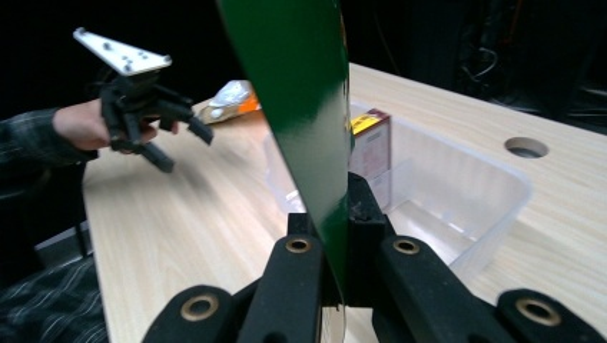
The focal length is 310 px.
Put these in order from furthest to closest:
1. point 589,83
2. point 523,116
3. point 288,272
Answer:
point 589,83, point 523,116, point 288,272

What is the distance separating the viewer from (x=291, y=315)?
0.051 meters

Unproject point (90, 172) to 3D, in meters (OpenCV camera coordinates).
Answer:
(-0.365, 0.001, 0.531)

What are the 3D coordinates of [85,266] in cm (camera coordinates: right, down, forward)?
(-29.6, 12.9, 41.9)

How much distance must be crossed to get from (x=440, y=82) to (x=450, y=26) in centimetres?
25.1

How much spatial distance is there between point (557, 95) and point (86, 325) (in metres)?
1.830

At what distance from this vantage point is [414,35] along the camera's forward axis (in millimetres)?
1429

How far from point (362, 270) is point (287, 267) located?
0.076ft

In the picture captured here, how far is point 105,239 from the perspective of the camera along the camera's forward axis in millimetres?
397

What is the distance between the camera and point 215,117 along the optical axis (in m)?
0.569

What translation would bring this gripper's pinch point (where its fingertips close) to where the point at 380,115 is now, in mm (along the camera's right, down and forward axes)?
(61, -58, 172)

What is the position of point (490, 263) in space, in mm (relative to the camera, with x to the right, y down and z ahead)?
(176, 87, 290)

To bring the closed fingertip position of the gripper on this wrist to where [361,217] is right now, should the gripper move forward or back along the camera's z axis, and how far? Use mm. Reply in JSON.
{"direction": "back", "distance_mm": 36}

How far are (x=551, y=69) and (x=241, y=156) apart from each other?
1.585 meters

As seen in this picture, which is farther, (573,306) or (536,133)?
(536,133)

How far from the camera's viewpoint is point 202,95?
1.104m

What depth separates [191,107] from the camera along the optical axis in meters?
0.431

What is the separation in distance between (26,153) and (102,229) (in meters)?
0.135

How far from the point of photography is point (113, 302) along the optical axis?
32.2cm

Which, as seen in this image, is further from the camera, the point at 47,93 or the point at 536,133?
the point at 47,93

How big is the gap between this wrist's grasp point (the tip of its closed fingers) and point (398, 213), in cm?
26.6

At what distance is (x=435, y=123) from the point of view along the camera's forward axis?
1.602ft

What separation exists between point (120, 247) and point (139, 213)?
0.192 ft

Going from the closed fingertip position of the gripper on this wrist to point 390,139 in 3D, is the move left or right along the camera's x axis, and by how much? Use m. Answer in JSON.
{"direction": "right", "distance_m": 0.074}

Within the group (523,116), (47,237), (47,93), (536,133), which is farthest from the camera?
(47,237)

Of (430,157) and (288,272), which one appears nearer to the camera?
(288,272)

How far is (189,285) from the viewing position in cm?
32.5
